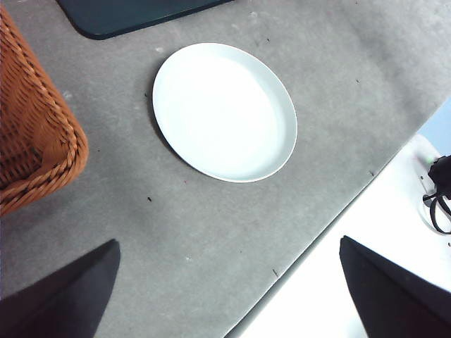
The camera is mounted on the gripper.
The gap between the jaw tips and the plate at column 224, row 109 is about 298 millimeters.
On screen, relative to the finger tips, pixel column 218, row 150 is higher.
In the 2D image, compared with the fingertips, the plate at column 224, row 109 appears higher.
